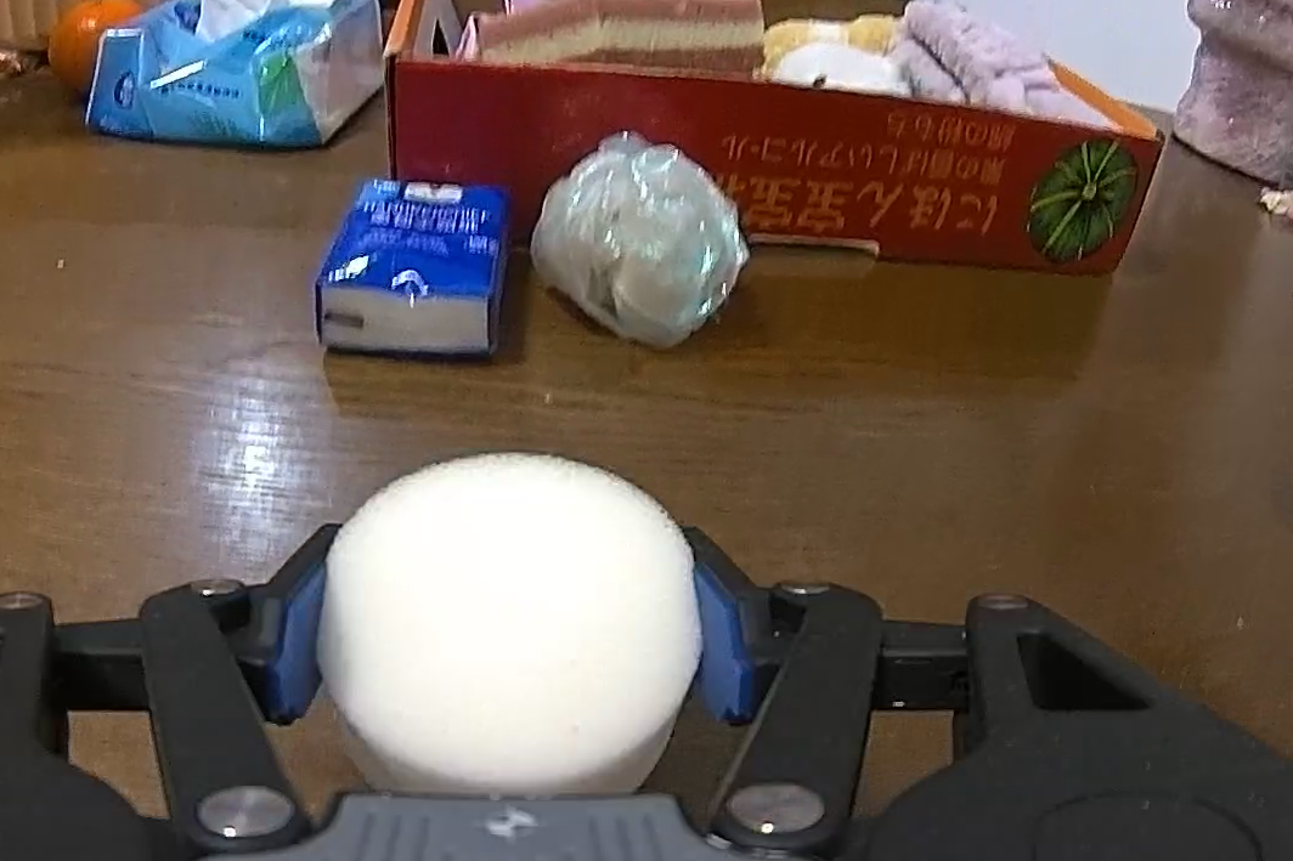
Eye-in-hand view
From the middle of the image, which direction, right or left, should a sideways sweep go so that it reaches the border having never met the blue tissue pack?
Right
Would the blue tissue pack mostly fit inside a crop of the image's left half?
Yes
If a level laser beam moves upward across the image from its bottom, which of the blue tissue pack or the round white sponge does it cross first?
The round white sponge
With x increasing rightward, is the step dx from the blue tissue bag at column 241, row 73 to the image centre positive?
Yes
